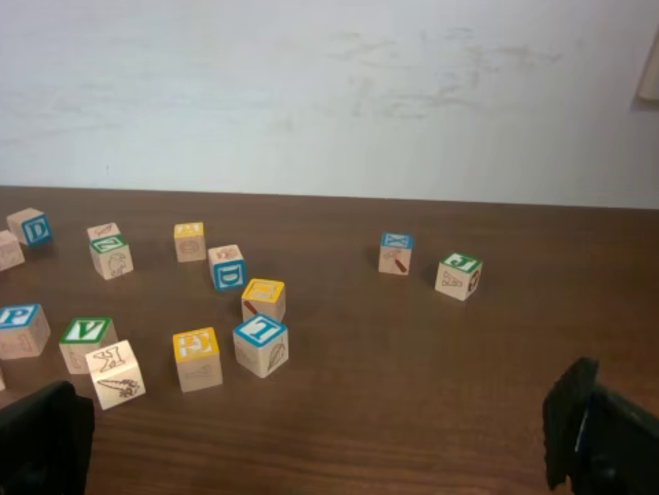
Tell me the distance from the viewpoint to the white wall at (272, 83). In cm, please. Roughly 57.2 centimetres.
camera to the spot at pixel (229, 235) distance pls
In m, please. Roughly 0.536 metres.
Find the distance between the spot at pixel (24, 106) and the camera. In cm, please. Roughly 59.6 centimetres.
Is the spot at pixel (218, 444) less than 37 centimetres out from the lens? Yes.
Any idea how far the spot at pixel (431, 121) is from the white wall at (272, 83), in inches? Roughly 8.4 inches.
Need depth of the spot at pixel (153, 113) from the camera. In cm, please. Roughly 59.6 centimetres.
